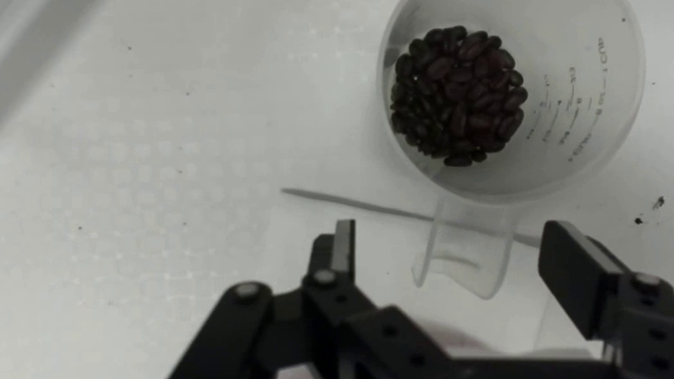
the spot at pixel (665,190) z distance from camera: 23.2 cm
depth at the spot at pixel (629,244): 23.6 cm
depth of the spot at pixel (156,171): 24.0 cm
